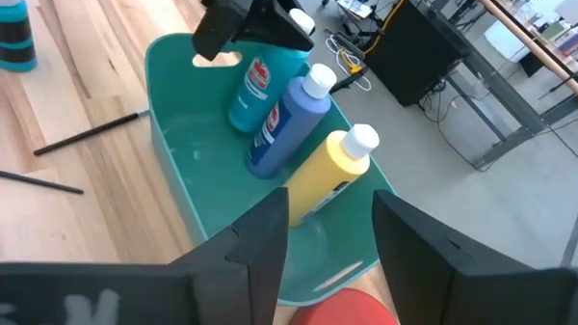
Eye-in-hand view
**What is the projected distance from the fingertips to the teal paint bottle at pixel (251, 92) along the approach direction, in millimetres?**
262 mm

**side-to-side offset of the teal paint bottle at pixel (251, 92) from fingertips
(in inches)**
2.9 in to the left

